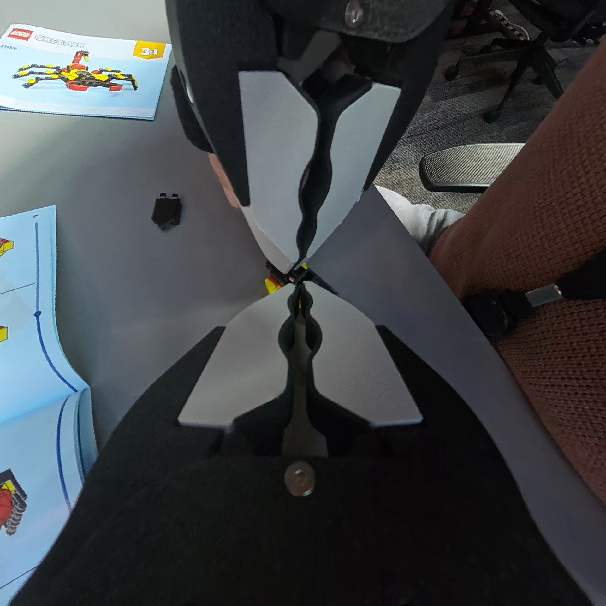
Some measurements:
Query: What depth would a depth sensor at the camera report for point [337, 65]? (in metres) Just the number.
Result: 0.097
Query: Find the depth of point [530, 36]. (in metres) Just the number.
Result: 1.685
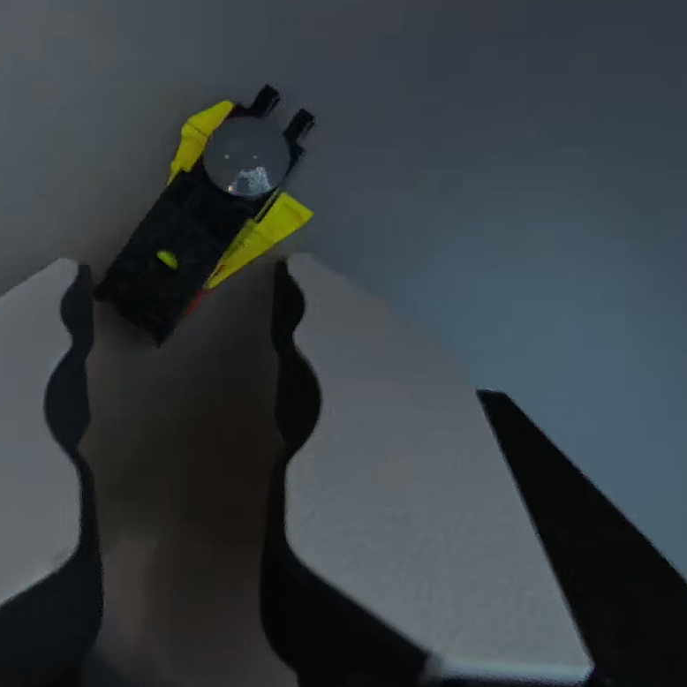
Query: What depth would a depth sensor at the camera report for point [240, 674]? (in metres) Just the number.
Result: 0.148
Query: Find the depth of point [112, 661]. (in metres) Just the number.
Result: 0.145
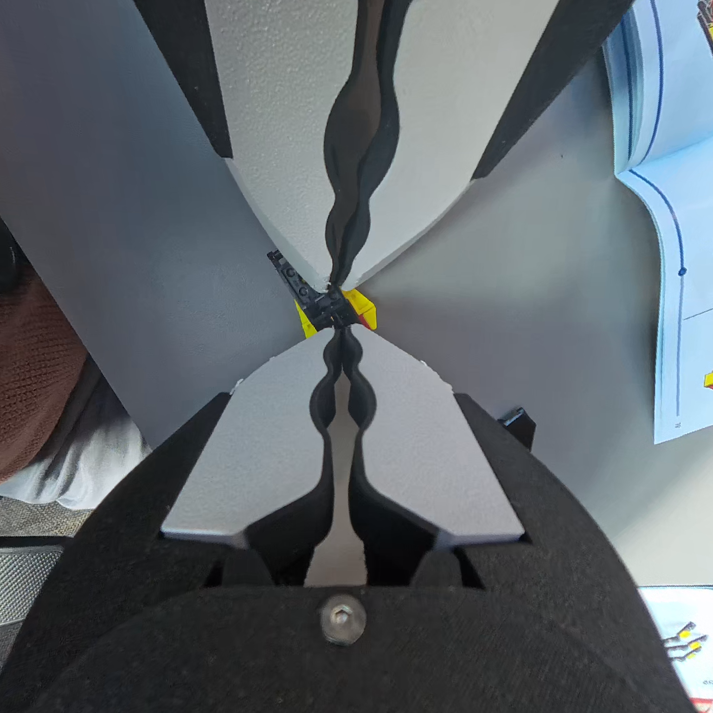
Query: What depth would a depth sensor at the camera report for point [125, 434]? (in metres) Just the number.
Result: 0.270
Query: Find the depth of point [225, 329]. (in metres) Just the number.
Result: 0.154
